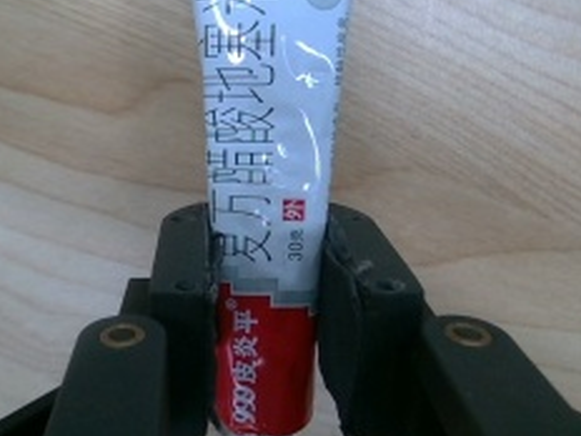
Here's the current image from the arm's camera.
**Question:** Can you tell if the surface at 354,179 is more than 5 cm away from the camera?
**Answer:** Yes.

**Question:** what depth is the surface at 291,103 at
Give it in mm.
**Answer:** 80 mm.

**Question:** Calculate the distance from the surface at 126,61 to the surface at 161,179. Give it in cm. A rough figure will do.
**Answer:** 3 cm.

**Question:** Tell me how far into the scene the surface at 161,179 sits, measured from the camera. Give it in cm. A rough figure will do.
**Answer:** 12 cm.

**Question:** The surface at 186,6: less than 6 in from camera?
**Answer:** Yes.

